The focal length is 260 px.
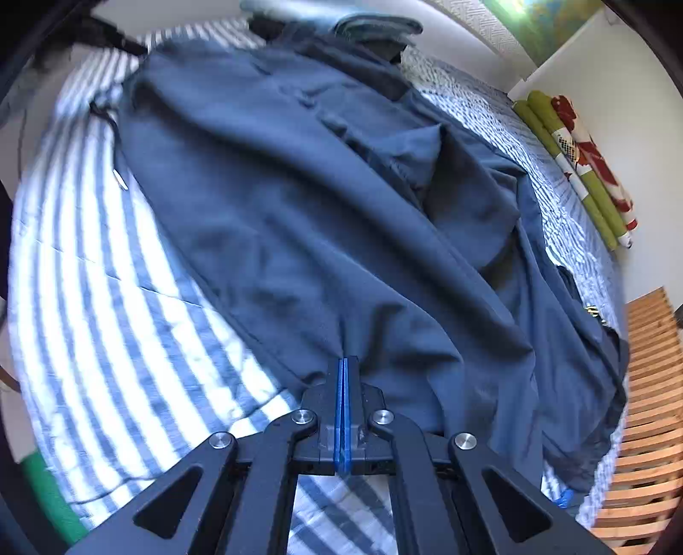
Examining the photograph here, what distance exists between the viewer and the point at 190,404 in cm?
12.4

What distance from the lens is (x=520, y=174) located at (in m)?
0.273

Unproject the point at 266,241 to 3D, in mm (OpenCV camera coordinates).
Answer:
(-40, -31, 140)

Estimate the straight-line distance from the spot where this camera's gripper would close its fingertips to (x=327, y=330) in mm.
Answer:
22

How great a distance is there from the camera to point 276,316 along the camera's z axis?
13.7 cm

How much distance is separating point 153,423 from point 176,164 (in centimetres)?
16.6

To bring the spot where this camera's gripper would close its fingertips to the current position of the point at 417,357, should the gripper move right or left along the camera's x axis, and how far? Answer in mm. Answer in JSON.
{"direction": "right", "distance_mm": 39}

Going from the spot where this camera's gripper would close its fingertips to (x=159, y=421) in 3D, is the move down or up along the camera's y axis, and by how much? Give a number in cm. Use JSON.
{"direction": "down", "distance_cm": 3.3}

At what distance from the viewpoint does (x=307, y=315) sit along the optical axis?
0.135 meters

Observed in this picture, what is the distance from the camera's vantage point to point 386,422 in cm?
7.3

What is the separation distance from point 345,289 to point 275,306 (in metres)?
0.038

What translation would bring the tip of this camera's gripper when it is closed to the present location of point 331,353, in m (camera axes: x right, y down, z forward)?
(-0.005, -0.009, 0.003)

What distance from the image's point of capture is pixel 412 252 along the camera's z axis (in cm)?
14.0

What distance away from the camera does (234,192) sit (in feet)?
0.469

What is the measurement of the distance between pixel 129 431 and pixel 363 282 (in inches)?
6.29

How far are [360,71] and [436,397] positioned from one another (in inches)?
13.80

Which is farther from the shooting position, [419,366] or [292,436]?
[419,366]

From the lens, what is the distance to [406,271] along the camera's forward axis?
14.8 cm

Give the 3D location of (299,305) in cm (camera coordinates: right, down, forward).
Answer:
(-2.1, 0.4, 13.4)

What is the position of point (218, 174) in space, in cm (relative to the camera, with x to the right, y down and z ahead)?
(-7.7, -7.8, 14.3)

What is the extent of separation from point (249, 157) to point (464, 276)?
0.148 meters

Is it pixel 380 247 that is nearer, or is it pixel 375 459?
pixel 375 459

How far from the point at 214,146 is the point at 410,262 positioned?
147mm

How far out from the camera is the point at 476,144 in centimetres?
27.8
